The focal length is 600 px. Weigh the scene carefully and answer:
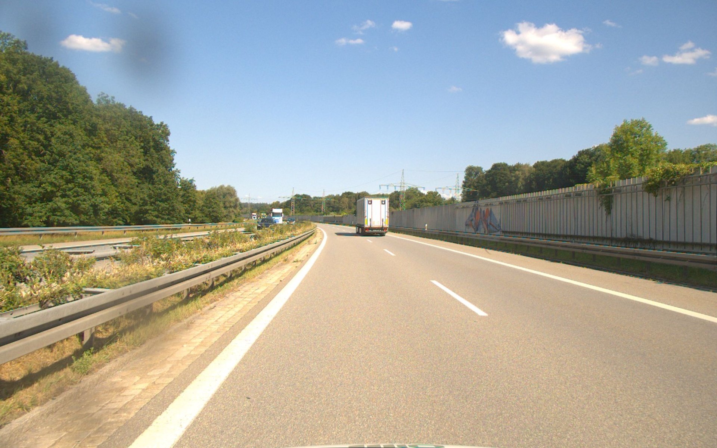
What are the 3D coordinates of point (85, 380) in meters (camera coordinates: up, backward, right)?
(-1.45, -5.74, -2.66)

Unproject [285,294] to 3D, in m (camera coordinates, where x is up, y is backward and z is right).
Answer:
(-1.47, -12.67, -1.67)

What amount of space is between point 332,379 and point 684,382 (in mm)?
3405

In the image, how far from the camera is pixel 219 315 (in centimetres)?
991

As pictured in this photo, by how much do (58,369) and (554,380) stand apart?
474cm

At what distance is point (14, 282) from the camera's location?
17.6 feet

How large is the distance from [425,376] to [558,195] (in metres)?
26.4

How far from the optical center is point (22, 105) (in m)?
65.6

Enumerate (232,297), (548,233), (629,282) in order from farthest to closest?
1. (548,233)
2. (629,282)
3. (232,297)

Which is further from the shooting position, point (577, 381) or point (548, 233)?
point (548, 233)

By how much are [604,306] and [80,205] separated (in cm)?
6355

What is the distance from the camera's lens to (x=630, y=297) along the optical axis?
1224 cm

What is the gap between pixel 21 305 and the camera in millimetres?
5353

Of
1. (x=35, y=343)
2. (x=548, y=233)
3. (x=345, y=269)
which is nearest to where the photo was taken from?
(x=35, y=343)

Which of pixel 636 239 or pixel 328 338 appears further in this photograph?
pixel 636 239

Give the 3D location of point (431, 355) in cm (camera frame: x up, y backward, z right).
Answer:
(-148, -691, 77)

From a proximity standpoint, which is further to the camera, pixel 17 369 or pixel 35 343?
pixel 17 369

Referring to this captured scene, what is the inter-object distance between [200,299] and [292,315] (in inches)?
69.3

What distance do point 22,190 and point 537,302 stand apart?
81.1 m

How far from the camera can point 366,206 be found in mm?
62141

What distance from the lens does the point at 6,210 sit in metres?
76.5

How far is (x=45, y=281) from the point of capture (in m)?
6.19

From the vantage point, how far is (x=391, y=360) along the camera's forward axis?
6684mm
